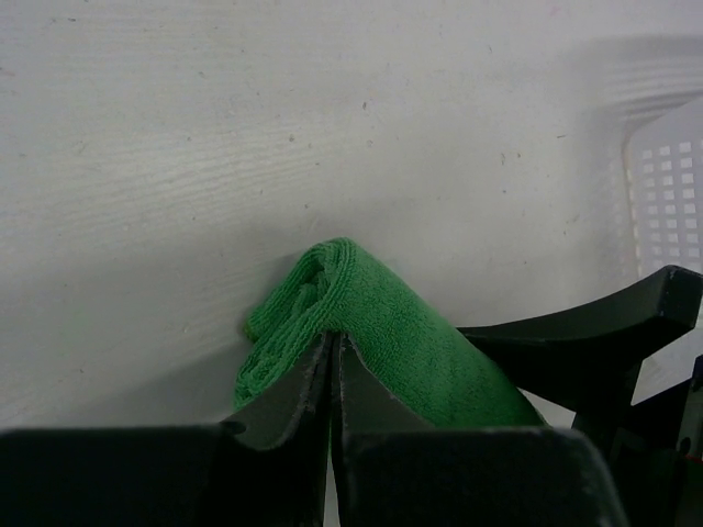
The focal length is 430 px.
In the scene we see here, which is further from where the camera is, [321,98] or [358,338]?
[321,98]

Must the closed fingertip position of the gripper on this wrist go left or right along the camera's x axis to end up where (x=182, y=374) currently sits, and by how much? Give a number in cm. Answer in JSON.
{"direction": "left", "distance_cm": 6.2}

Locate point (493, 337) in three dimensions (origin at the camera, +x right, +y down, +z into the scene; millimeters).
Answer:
(59, 31, 187)

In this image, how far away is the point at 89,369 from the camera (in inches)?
6.08

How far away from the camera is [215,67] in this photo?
0.175 m

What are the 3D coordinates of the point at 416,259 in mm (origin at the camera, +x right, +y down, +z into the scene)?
(31, -4, 231)

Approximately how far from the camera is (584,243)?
310 mm

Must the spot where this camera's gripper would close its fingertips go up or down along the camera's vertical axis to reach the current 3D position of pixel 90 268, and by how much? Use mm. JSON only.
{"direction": "up", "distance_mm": 24}

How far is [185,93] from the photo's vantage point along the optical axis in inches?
6.67

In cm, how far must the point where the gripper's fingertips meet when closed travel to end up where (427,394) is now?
4.3

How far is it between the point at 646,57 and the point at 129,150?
39.6 centimetres

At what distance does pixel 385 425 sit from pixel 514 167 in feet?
0.771

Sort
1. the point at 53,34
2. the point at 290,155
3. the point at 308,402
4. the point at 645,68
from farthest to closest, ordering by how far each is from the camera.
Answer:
the point at 645,68 → the point at 290,155 → the point at 53,34 → the point at 308,402

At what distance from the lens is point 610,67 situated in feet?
1.058

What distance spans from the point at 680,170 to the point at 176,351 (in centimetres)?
33.3

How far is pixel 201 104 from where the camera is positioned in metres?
0.173

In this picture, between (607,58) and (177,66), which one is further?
(607,58)

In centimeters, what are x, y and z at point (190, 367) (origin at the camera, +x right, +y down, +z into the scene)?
(-6.8, 4.1, 17.2)

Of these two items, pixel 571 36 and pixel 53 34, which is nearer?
pixel 53 34

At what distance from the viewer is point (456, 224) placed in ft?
0.804

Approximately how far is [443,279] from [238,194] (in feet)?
0.396

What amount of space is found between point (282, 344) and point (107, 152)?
0.096 m

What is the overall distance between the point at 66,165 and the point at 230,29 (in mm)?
86

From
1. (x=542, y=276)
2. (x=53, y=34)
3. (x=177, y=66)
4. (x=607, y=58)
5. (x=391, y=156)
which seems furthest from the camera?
(x=607, y=58)

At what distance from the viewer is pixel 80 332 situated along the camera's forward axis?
0.502 feet

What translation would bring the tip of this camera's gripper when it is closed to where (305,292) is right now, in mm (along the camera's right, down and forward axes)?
(-12, -14, 19)

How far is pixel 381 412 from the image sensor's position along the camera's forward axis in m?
0.080
